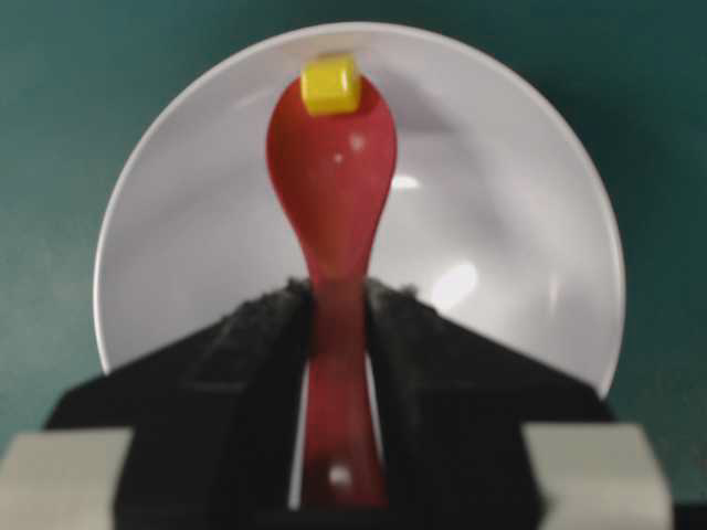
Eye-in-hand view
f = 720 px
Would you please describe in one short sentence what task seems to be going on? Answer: The robot seems to be using a spoon to move a small yellow block into or out of a bowl.
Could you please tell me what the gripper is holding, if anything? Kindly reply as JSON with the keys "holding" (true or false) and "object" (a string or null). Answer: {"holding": true, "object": "red spoon"}
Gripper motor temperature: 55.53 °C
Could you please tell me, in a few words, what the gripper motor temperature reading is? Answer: 55.53 °C
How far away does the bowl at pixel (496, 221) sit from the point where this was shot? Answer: 256mm
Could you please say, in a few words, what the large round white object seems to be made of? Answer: Glossy ceramic or plastic
